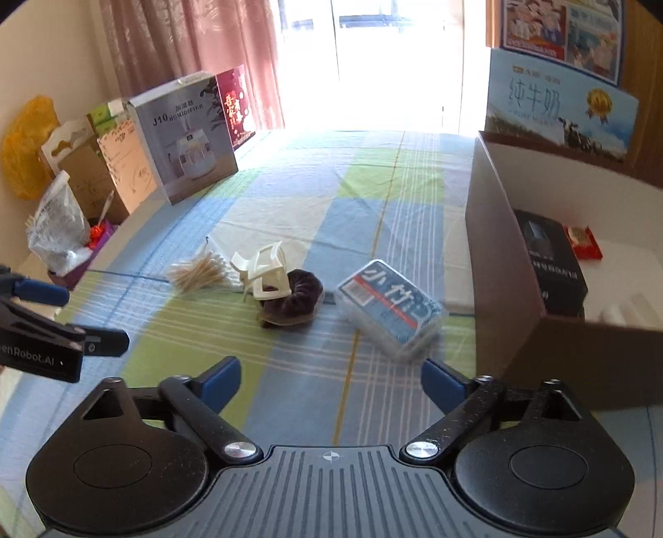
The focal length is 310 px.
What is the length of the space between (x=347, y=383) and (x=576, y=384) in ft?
0.563

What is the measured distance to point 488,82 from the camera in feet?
1.312

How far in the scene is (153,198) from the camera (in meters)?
0.484

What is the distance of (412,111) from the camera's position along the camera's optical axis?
4.700ft

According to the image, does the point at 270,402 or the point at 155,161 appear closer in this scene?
the point at 270,402

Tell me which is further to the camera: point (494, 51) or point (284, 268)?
point (494, 51)

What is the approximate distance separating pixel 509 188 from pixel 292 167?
1.105ft

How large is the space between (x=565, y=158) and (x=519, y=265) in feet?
0.731

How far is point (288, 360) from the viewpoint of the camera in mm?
254

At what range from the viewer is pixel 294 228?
1.223 ft

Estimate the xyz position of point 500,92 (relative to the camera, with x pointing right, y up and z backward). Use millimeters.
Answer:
(292, 333, -396)

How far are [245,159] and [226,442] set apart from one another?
56.7 centimetres

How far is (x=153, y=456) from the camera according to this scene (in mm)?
49

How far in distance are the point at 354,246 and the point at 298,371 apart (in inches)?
6.16

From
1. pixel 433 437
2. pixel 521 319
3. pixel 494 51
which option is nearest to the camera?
pixel 433 437

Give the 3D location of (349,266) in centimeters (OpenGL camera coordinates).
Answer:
(2.0, 2.1, -32.0)

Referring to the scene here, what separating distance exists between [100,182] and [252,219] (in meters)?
0.932

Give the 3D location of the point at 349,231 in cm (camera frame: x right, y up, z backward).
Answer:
(2.2, 6.4, -35.9)

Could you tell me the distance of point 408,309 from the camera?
24.1 centimetres

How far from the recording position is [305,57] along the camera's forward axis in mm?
1215

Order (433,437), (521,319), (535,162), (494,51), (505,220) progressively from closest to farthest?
(433,437)
(521,319)
(505,220)
(535,162)
(494,51)

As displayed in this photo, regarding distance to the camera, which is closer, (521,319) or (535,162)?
(521,319)

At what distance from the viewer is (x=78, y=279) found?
77.6 cm
